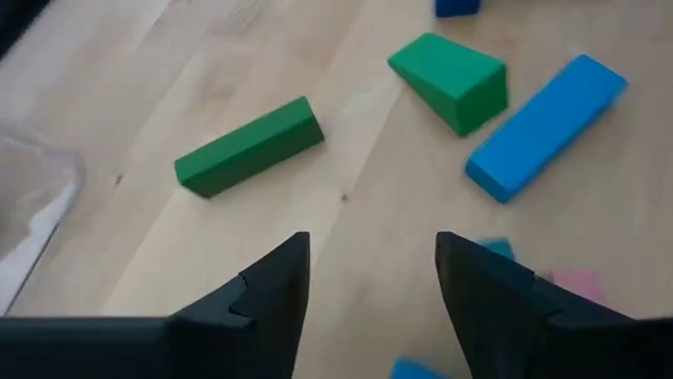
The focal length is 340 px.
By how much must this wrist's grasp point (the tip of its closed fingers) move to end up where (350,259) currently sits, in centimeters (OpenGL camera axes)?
(-0.5, -1.2, -5.2)

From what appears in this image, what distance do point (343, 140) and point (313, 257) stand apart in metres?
0.06

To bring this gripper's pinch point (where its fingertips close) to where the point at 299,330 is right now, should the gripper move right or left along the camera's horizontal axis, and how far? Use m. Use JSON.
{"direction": "left", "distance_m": 0.021}

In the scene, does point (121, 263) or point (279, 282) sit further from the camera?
point (121, 263)

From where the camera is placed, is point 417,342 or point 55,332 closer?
point 55,332

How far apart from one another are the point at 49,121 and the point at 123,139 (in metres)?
0.07

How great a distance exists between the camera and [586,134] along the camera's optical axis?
0.16 m

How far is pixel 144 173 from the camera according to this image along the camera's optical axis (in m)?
0.20

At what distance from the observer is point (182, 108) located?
212mm

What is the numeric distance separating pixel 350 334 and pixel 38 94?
274 millimetres

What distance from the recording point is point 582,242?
0.475 feet

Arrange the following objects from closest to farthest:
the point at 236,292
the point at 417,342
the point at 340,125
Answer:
the point at 236,292 → the point at 417,342 → the point at 340,125

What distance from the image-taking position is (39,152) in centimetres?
22.2

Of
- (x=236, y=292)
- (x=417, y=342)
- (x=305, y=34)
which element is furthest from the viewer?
(x=305, y=34)

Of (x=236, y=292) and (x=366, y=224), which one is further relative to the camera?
(x=366, y=224)

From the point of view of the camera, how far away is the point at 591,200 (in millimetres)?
150

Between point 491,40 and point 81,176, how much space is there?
255 mm

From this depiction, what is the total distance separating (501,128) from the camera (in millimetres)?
155

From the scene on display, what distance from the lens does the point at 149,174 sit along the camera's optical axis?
0.20 meters

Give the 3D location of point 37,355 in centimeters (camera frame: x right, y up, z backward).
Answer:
(-3.3, -1.8, -3.7)

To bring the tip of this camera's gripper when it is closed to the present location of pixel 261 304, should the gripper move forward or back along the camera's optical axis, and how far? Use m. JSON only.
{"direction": "back", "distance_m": 0.047}

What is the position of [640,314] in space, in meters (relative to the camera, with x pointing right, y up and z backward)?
(0.119, -0.048, -0.133)

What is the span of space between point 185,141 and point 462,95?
156 mm

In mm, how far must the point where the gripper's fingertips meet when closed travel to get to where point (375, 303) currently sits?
53

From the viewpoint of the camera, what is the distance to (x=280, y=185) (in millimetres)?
181

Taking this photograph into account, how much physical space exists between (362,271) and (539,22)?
0.540ft

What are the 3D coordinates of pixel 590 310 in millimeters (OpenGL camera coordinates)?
(44, -21, -59)
